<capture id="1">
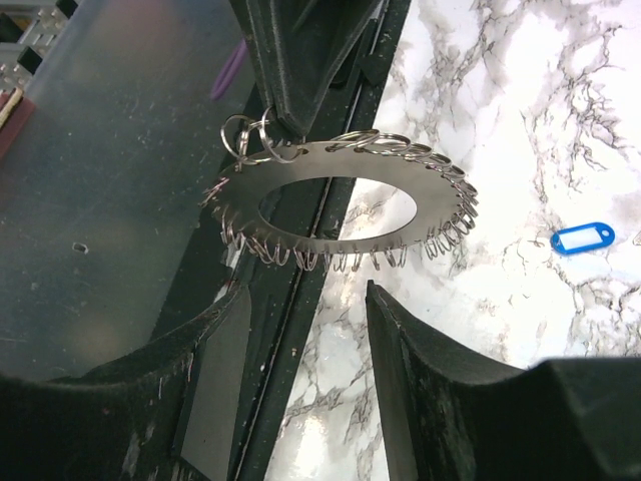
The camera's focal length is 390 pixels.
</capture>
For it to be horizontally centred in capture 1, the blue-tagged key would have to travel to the left.
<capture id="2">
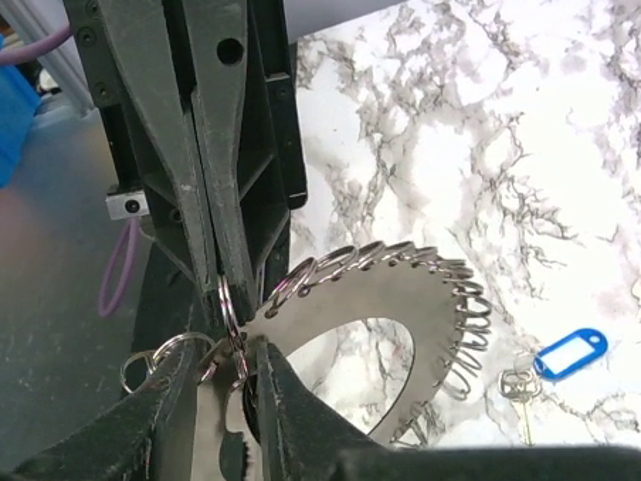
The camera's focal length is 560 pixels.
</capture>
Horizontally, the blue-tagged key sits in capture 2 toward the right.
